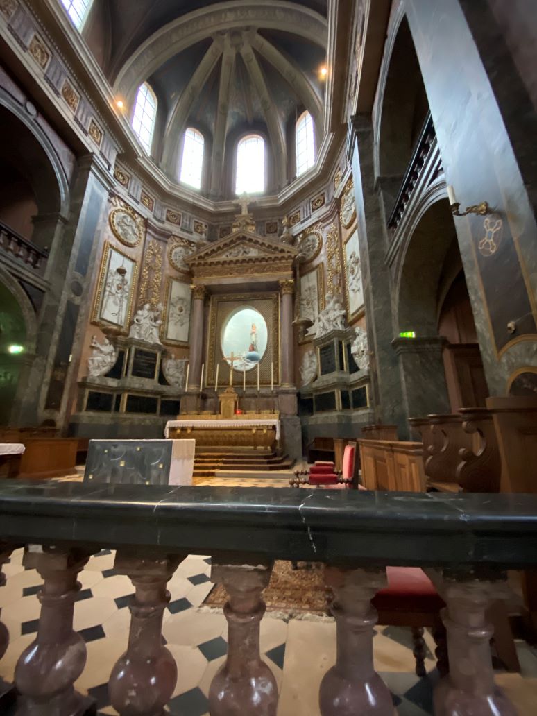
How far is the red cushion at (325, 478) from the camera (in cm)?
389.6
